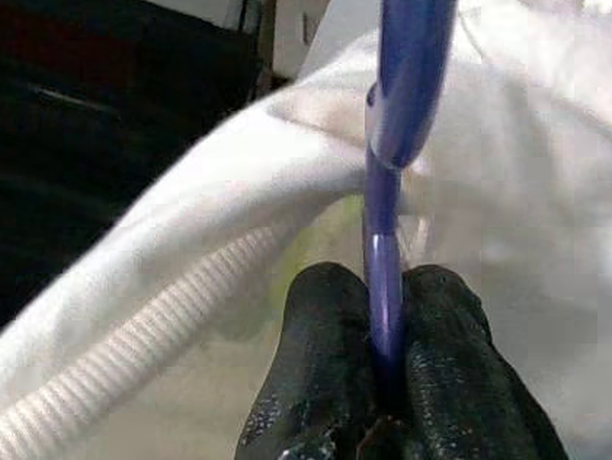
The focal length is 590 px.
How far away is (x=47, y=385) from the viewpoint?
0.088 m

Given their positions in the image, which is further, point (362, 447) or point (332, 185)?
point (332, 185)

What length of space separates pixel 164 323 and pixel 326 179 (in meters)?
0.035

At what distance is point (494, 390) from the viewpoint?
6.4 cm

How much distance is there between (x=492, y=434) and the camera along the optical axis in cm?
5.9

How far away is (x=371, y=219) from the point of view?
0.076m

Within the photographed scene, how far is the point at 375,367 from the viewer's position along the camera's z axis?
2.82 inches

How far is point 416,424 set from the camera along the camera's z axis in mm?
62

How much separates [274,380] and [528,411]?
0.029 metres

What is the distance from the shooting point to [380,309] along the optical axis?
0.244ft

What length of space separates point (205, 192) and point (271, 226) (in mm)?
12

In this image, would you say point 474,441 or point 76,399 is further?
point 76,399

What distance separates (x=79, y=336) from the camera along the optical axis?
91 mm

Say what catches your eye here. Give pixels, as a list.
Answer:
- hanger (412, 34)

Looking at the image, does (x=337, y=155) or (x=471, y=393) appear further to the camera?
(x=337, y=155)

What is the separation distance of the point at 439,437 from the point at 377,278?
0.076 ft

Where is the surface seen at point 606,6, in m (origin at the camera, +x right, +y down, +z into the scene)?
(0.104, -0.077, 0.197)

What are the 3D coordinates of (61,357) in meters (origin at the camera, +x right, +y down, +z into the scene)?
(-0.037, 0.019, 0.090)
